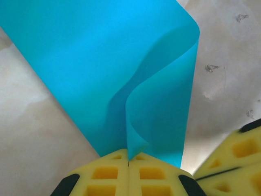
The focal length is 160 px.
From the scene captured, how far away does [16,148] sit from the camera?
0.077 metres

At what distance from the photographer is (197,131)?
113 mm

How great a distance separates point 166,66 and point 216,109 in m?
0.055

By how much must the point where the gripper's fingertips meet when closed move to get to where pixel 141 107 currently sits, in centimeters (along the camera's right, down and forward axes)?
(0.7, -3.0, 0.0)

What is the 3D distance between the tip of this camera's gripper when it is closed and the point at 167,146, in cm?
2.6

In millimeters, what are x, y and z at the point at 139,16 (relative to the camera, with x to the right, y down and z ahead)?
(7, -48, 94)

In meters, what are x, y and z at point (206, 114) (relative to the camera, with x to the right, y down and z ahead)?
(0.057, 0.011, 0.116)

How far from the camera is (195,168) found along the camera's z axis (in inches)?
4.45

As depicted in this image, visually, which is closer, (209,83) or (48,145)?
(48,145)

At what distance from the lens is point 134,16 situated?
0.303ft

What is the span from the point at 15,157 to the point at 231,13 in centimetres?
17.3

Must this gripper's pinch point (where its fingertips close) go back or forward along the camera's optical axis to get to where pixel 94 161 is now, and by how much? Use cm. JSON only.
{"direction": "back", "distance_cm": 1.9}

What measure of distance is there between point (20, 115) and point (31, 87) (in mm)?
14

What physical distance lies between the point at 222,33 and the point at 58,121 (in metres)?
0.131

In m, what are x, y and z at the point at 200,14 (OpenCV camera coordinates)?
(0.053, -0.061, 0.114)

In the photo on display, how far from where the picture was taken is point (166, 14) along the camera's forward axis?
99 mm

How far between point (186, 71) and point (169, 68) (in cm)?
1.3

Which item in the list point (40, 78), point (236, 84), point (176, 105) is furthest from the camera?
point (236, 84)

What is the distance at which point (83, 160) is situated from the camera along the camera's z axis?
0.088 m

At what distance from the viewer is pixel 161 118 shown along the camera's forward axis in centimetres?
9.9

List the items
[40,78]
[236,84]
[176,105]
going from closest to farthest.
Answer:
[40,78], [176,105], [236,84]

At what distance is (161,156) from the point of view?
99 mm

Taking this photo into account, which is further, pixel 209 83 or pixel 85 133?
pixel 209 83

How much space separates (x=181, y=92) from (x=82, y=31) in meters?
0.069

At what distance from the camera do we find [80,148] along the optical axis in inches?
3.43

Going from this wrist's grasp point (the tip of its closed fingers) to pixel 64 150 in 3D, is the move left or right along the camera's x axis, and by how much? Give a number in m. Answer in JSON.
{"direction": "left", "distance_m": 0.034}
